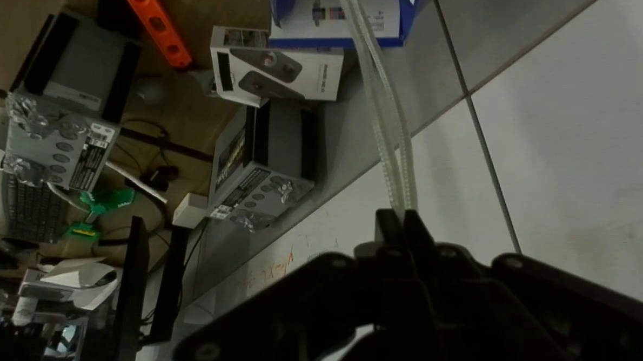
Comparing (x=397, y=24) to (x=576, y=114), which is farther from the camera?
(x=397, y=24)

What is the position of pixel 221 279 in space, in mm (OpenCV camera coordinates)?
(-281, 280, 1116)

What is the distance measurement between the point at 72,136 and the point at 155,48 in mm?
227

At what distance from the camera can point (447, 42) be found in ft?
2.019

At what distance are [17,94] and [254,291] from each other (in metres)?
0.594

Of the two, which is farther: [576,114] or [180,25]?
[180,25]

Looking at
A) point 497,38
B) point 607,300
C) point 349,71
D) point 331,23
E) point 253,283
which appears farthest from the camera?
point 253,283

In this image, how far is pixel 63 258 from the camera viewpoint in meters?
1.527

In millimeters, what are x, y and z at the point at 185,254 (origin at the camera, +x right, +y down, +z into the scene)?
(-440, 241, 1284)

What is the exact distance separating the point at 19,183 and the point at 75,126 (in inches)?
24.84

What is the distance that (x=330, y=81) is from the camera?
0.748 m

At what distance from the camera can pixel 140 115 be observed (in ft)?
2.917

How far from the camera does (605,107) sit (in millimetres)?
392

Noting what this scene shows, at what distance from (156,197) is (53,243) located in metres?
0.523

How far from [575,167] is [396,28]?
9.73 inches

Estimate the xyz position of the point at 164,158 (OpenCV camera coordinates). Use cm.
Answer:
(-40.4, -5.6, 102.7)

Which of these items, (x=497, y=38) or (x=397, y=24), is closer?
(x=397, y=24)

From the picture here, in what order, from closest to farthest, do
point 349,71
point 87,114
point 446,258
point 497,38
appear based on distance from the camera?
1. point 446,258
2. point 497,38
3. point 87,114
4. point 349,71

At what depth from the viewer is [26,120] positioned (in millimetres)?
574

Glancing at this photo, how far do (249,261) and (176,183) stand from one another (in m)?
0.327

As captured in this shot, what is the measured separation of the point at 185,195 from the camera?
3.872 feet

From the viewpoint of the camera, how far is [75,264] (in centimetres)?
148.0

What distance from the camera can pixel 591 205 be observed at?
0.378m
